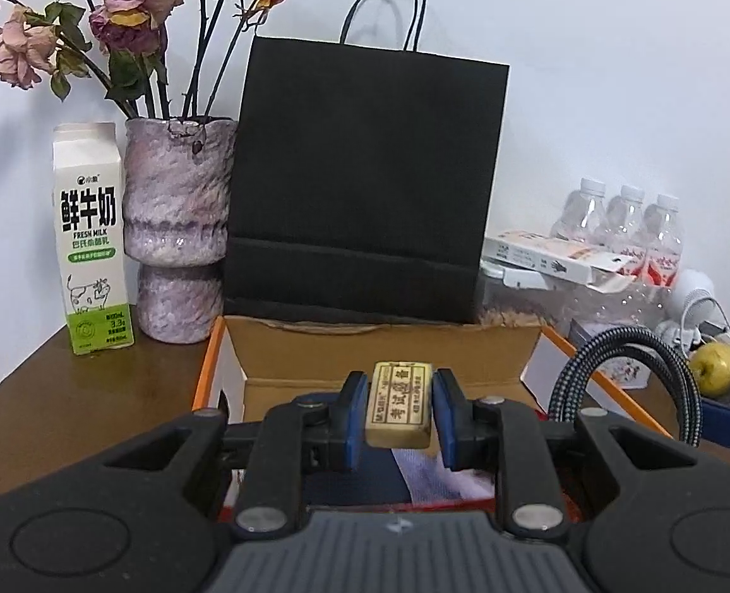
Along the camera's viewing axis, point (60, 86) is 34.0 centimeters out.
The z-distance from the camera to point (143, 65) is 36.8 centimeters.
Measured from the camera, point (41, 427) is 32.2 centimeters away.
